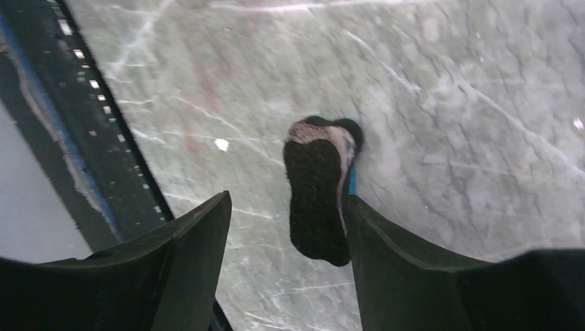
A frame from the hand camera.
Of the two, point (246, 179) and the small eraser at (319, 193), which is closest to the camera? small eraser at (319, 193)
Of the two, point (181, 145) and point (539, 240), which is closest to the camera? point (539, 240)
Of the two, point (30, 183) and point (336, 165), which is closest to the camera? point (336, 165)
Of the two, point (74, 31) and point (338, 21), which is closest to the camera? point (338, 21)
Could you tell me how far apart the small eraser at (319, 193) and point (539, 240) really are, in cm? Leave out the unit. 11.2
How much is the distance from point (336, 165) to point (30, 183), in cm? Leave out the unit. 31.4
What distance is there between point (74, 31) and point (181, 145), in cm? Leave out the unit. 10.8
